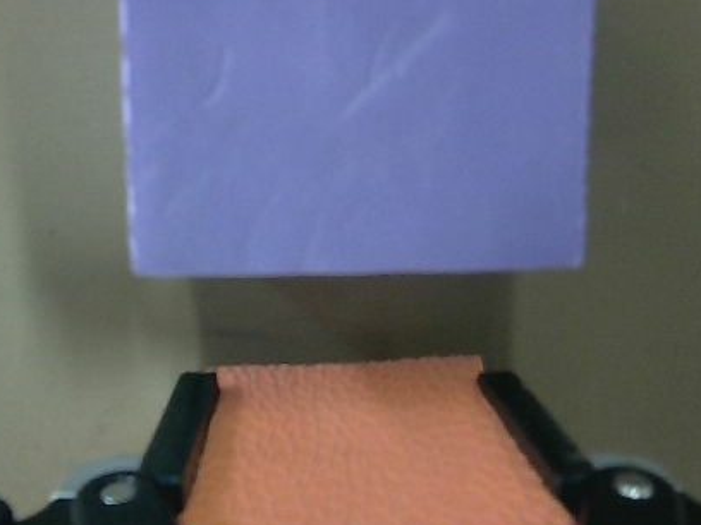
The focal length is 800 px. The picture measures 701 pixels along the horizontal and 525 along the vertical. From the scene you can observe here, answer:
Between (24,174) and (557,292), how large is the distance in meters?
0.115

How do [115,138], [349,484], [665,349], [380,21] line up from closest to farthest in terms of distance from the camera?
[380,21] < [349,484] < [115,138] < [665,349]

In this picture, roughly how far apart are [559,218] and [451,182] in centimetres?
1.5

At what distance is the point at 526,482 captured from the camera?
12.8cm

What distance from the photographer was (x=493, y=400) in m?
0.147

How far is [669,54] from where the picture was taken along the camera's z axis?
0.552 ft

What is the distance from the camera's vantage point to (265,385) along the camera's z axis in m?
0.152

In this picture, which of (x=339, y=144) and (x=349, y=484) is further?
(x=349, y=484)

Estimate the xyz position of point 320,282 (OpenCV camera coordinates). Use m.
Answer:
(-0.006, 0.004, 0.172)

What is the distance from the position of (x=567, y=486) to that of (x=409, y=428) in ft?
0.100

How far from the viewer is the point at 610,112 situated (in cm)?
17.0

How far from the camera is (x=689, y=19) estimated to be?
0.167 m

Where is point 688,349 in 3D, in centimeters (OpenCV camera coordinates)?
(7.3, 1.9, 18.2)

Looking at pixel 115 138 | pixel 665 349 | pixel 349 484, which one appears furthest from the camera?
pixel 665 349

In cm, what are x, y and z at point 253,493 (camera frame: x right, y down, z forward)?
(-1.5, 3.5, 12.3)

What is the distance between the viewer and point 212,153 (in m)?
0.104

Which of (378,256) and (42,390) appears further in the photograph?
(42,390)

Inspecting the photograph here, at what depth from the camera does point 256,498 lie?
0.123 meters

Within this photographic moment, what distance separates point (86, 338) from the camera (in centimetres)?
17.0

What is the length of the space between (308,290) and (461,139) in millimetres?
73

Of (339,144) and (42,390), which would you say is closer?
(339,144)

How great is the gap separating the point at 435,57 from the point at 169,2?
35mm

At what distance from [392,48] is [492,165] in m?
0.020
